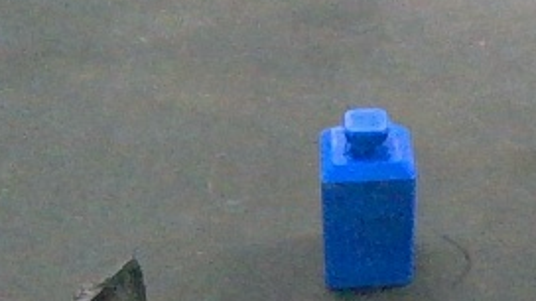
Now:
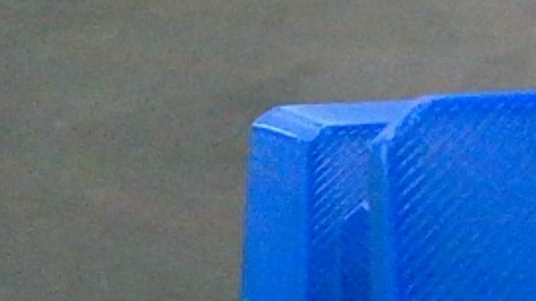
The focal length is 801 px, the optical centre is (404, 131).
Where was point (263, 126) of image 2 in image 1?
moved
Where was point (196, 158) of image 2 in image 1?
[285, 64]
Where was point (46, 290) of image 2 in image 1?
[155, 177]
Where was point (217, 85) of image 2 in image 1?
[295, 4]
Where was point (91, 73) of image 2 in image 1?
out of view
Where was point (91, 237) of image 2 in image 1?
[192, 132]
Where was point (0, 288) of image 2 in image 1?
[108, 177]
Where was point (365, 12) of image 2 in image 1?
out of view
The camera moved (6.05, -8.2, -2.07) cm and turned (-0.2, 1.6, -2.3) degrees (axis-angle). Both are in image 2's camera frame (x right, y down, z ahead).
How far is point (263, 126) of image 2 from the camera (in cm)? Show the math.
In image 1: it moved, so can't triangulate
Depth ≈ 7.5 cm
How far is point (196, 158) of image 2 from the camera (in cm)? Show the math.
In image 1: (285, 64)
Lens distortion: small
With the camera's turn undone = (285, 64) rotated by (0.2, -1.6, 2.3) degrees = (265, 56)
Shift in y = 56 − 158 = -102 px
Pixels from centre = 56 − 131 = -75 px
Depth = (focal length × move down − pixels from centre × move ahead) / shift = (801 × (-8.2) − (-75) × (-2.07)) / (-102) = (-6568.2 − 155.25) / (-102) = -6723.45 / (-102) = 65.9 cm
